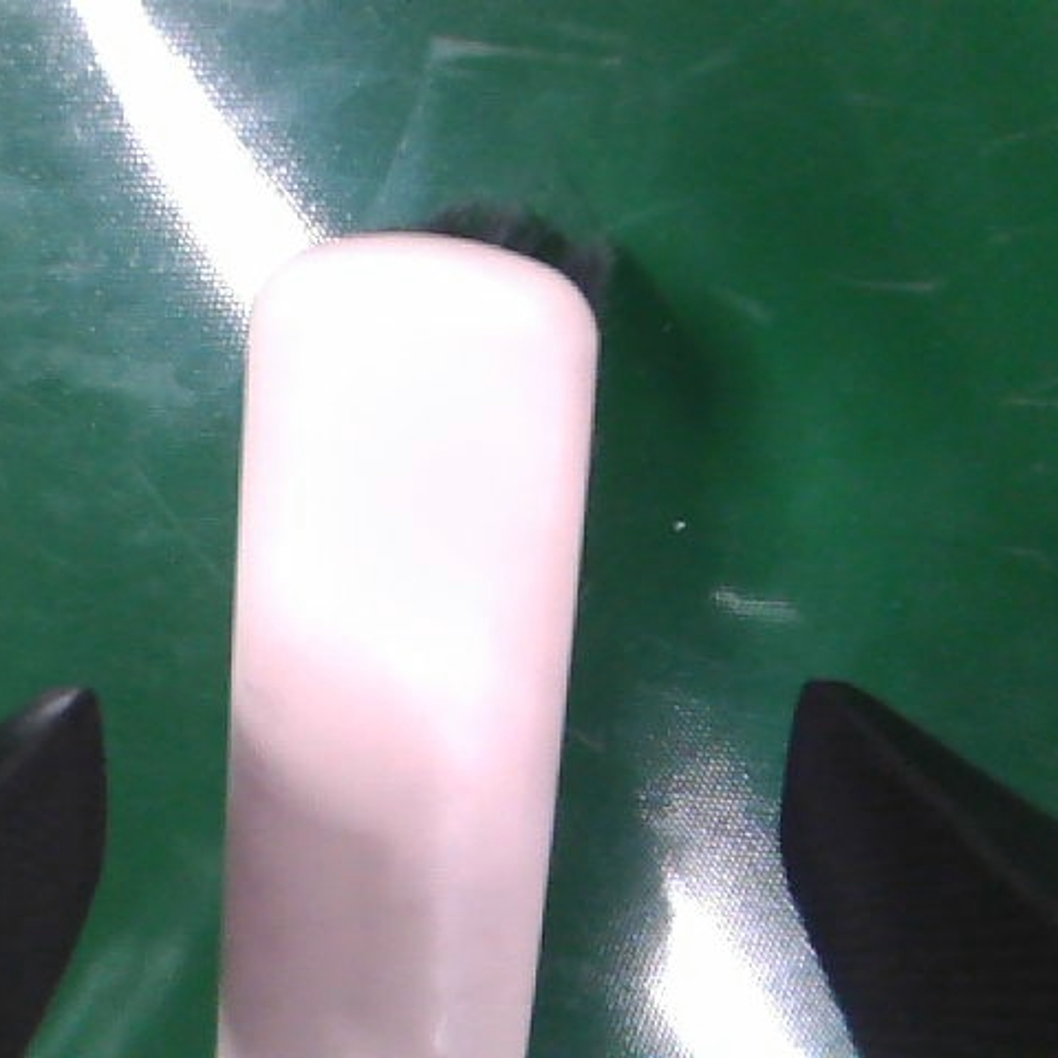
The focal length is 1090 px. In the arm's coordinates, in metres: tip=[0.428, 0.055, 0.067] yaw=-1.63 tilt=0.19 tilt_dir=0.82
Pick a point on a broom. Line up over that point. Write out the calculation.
Broom: pixel (415, 660)
Spot straight below the gripper: (445, 766)
Gap right in the image ≈ -0.003 m
Gap up in the image ≈ 0.012 m
Image right, in the arm's axes = (cos(yaw), sin(yaw)) = (cos(-1.63), sin(-1.63)) = (-0.059, -0.998)
Image up, in the arm's axes = (-sin(yaw), cos(yaw)) = (0.998, -0.059)
Move = gap right × image right + gap up × image up = -0.003 × (-0.059, -0.998) + 0.012 × (0.998, -0.059) = (0.012, 0.002) m
Target = tip + move = (0.428, 0.055) + (0.012, 0.002) = (0.440, 0.057) m
Distance to move = √(0.012² + 0.002²) = 0.012 m
Lined up already (within 0.02 m)? 0.012 < 0.02, so yes
